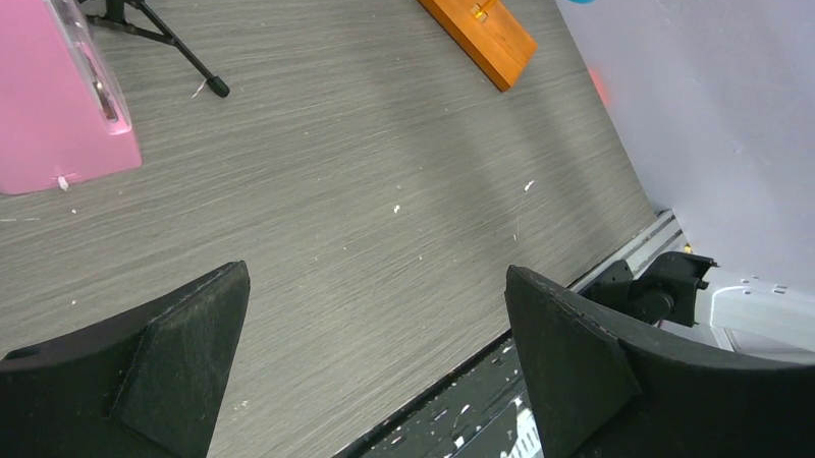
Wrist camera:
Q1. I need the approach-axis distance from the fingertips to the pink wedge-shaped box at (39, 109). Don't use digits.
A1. one hundred thirty-nine millimetres

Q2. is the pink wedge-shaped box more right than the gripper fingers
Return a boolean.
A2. false

